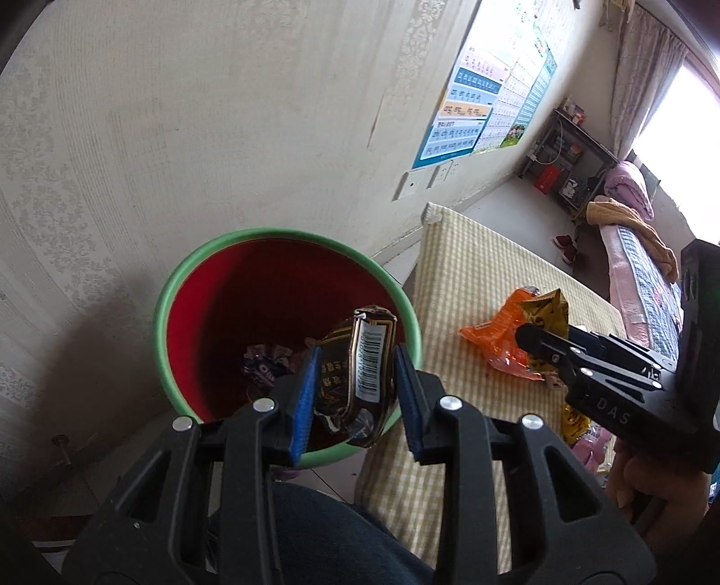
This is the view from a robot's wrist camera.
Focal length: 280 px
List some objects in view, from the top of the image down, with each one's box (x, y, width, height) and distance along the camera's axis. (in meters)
calendar poster: [500, 51, 57, 97]; 0.910 m
wall socket: [428, 159, 26, 30]; 0.776 m
wall socket: [393, 166, 42, 34]; 0.683 m
red green bucket: [154, 228, 268, 240]; 0.327 m
red shoe: [552, 235, 21, 14]; 1.412 m
red shoe: [562, 243, 16, 23]; 1.349 m
orange plastic wrapper: [459, 287, 84, 93]; 0.276 m
purple candy wrapper: [243, 344, 51, 46]; 0.383 m

